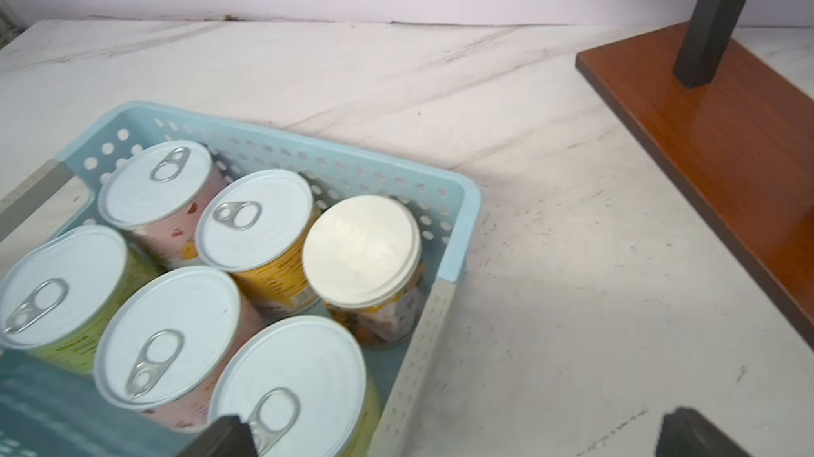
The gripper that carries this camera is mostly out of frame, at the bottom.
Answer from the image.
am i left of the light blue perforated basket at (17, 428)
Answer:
No
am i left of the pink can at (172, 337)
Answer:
No
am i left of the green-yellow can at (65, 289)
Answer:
No
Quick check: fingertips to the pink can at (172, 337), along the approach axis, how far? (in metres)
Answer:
0.114 metres
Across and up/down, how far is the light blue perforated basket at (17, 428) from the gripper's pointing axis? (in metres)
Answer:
Left by 0.271 metres; down by 0.158 metres
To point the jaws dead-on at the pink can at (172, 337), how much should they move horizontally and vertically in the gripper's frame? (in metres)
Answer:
Left by 0.154 metres; down by 0.086 metres
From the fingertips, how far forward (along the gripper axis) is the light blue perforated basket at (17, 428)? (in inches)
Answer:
4.5 inches
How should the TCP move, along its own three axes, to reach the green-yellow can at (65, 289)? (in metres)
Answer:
Left by 0.233 metres; down by 0.079 metres; forward by 0.143 metres
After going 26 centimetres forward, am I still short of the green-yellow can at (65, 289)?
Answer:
No
